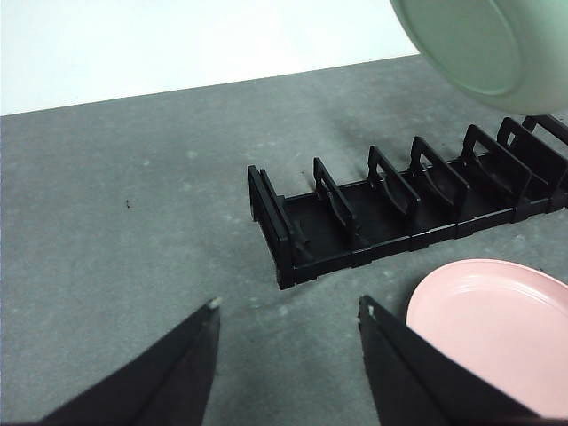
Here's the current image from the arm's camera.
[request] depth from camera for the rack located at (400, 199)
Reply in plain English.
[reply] The distance from the camera to the rack located at (400, 199) is 46.5 cm.
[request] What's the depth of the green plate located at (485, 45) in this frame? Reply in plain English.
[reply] Along the camera's viewing axis, the green plate located at (485, 45) is 25.2 cm out.
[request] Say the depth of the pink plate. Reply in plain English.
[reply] The picture puts the pink plate at a depth of 38.7 cm.
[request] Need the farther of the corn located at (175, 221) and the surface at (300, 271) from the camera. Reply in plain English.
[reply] I'd need a view that shows the corn, and this one doesn't.
